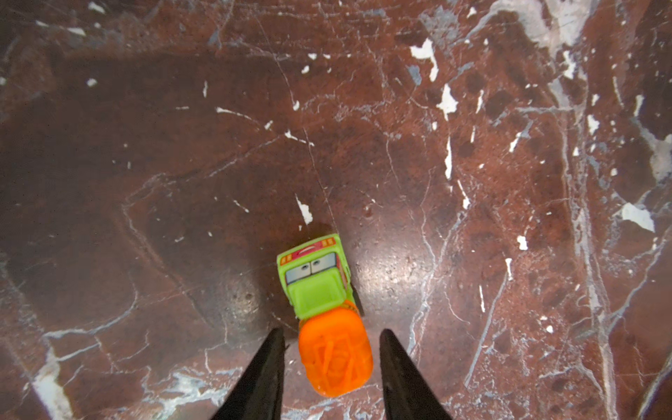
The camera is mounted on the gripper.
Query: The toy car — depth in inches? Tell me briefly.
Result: 3.6in.
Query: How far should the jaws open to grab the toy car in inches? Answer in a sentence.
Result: That'd be about 0.9in.
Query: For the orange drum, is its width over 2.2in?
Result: no
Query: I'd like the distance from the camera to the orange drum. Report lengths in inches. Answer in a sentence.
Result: The orange drum sits about 3.2in away.
